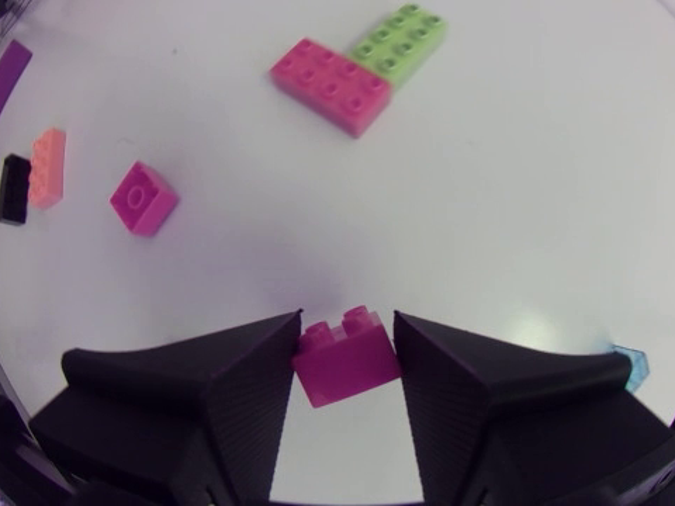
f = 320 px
Operator: Now determine: the point at (363, 28) or the small red brick @ (342, 357), which is farther from the camera?
Robot: The point at (363, 28)
Operator: Estimate the true distance between the point at (578, 210) and the small red brick @ (342, 357). A rough figure will do.
Robot: 166 mm
Operator: What depth does the camera see the point at (197, 156) at? A rough figure will do.
Robot: 177 mm
Operator: What is the depth value of the point at (291, 472)? A rough figure will do.
Robot: 160 mm
Operator: How far away from the viewer does the point at (450, 141) sit? A rough figure will do.
Robot: 164 mm
Operator: Any idea how far the point at (363, 28) is from the point at (197, 156)? A rough figure will do.
Robot: 136 mm
